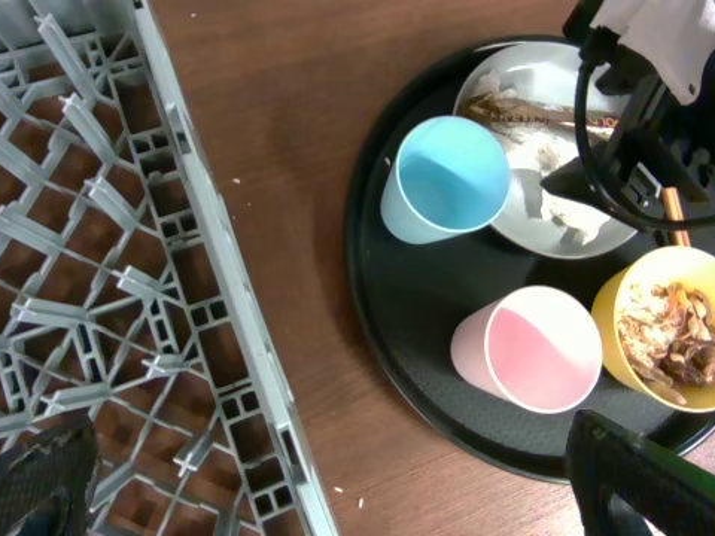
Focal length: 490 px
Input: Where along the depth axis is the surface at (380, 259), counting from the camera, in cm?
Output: 37.9 cm
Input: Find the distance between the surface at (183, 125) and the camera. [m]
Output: 0.268 m
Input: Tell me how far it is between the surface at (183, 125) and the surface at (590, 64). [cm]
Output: 23.2 cm
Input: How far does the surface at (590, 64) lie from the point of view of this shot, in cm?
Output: 27.7 cm
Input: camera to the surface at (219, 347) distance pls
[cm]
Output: 33.8 cm
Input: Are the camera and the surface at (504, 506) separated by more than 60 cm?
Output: no
